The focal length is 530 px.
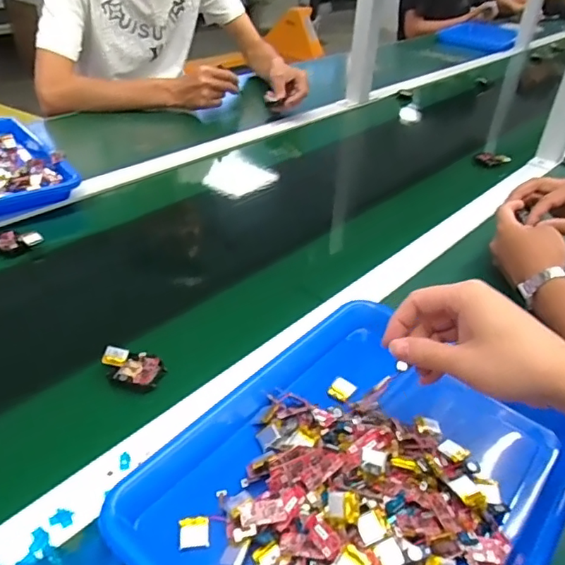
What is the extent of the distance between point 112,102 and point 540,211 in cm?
78.0

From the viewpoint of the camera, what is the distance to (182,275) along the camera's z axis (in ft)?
4.435

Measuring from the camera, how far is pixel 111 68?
1.138m

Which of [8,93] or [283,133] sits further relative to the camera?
[8,93]

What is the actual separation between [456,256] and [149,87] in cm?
67.8

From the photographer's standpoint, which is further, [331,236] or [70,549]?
[331,236]

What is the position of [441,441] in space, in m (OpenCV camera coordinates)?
(0.130, 0.130, 0.433)

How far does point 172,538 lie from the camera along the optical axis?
357 mm

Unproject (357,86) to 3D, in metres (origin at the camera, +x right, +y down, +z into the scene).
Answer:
(0.161, -0.423, 1.143)

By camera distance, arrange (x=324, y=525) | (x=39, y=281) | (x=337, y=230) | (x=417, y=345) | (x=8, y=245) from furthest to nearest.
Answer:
1. (x=337, y=230)
2. (x=39, y=281)
3. (x=8, y=245)
4. (x=417, y=345)
5. (x=324, y=525)

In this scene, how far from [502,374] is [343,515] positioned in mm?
141

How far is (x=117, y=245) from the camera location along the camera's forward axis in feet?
4.174

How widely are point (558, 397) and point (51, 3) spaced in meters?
1.079

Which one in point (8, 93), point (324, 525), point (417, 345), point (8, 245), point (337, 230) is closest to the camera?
point (324, 525)

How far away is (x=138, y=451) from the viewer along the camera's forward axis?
0.419m

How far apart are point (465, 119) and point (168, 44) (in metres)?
1.189

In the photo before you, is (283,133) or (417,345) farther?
(283,133)

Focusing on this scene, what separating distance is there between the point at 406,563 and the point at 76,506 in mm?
230

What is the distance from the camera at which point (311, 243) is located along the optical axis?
135.8 cm

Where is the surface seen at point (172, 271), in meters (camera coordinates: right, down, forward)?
(-0.278, -0.027, 1.343)

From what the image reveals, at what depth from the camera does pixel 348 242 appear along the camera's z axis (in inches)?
52.86

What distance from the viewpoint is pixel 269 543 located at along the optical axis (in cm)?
35.5

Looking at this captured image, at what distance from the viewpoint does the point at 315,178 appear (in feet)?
4.200
